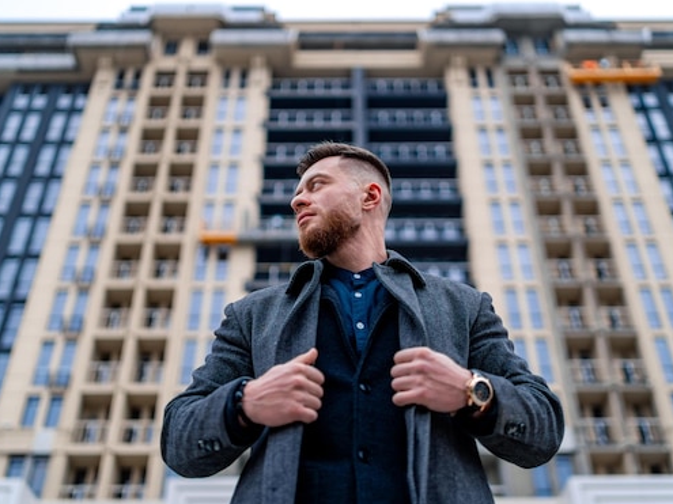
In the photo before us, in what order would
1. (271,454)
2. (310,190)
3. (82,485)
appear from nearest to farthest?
(271,454) → (310,190) → (82,485)

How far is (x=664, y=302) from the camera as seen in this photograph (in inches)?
1529

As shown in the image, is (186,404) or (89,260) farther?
(89,260)

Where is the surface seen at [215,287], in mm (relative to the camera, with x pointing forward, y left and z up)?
(40735, 7158, -2088)

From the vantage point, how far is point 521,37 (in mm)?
54697

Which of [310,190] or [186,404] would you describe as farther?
[310,190]

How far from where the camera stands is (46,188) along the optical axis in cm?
4646

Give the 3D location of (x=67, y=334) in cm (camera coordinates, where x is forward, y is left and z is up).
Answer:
(3826, 1492, -459)

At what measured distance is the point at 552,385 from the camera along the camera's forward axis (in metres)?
35.6

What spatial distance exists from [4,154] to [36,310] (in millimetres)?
15991

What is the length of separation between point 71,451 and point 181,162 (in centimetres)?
2048

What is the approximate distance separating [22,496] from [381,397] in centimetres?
2607

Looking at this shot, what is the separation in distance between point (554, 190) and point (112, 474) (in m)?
31.2

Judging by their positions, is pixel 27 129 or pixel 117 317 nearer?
pixel 117 317

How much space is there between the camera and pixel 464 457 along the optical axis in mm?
2988

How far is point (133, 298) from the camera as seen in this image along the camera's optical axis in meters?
40.2

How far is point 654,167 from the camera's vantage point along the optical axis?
45913mm

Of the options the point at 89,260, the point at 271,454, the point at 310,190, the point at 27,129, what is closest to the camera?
the point at 271,454

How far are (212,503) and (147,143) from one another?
32.6m

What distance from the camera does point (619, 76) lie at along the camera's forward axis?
49616 mm

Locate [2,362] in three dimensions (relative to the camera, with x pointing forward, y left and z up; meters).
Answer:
(38.86, 18.82, -6.19)

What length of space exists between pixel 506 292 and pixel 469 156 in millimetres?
11136

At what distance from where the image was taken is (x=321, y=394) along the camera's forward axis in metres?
2.86
